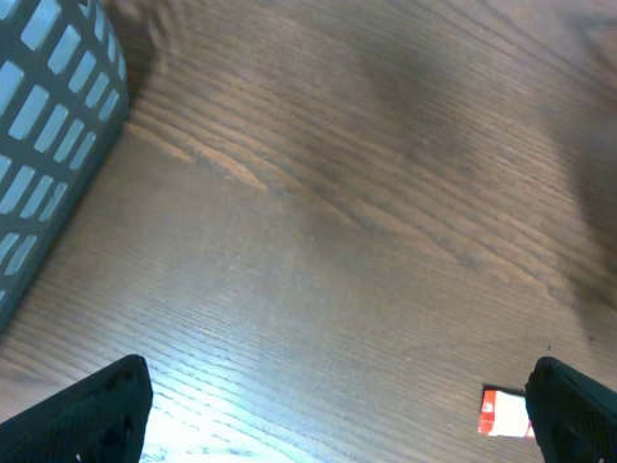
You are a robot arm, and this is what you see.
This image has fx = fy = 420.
Prompt: How much should the hand move in the plane normal to the approach direction to point right at the grey plastic lattice basket at (26, 88)?
(a) 14 centimetres right and 5 centimetres down (b) 14 centimetres left and 5 centimetres down (c) 14 centimetres left and 5 centimetres up (d) 14 centimetres right and 5 centimetres up
Response: c

Prompt: How far from the camera would you say the grey plastic lattice basket at (26, 88) is?
(a) 42 centimetres (b) 19 centimetres (c) 29 centimetres (d) 13 centimetres
Response: b

